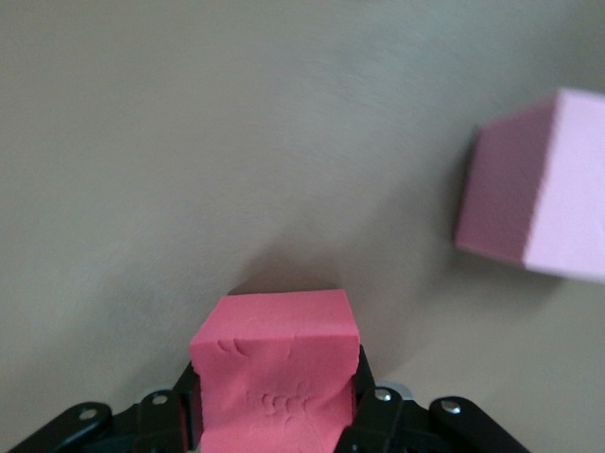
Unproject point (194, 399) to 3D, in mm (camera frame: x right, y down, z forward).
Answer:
(-38, 59, 124)

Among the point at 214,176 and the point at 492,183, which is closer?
the point at 492,183

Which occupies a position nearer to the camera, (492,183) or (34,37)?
(492,183)

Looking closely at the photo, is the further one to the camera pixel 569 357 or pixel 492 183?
pixel 569 357

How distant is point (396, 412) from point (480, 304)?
0.103 meters

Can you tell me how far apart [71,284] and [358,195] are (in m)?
0.154

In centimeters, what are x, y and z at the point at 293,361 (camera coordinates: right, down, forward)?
(-0.4, 4.6, 12.6)

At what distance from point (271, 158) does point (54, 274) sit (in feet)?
0.418

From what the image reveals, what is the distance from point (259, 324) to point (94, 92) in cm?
14.0

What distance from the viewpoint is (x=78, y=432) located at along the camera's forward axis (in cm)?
9.7

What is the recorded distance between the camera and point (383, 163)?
18.0cm

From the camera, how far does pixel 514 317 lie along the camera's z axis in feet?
0.610

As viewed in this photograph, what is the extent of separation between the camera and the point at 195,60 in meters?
0.177

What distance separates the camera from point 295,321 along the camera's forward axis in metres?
0.140

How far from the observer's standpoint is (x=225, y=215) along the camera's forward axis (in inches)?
7.22

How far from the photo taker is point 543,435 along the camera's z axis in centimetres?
19.2

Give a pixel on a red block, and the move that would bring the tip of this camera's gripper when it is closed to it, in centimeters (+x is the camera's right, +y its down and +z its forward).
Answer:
[274, 364], offset (0.0, -1.2, -3.7)

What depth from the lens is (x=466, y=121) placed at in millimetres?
177
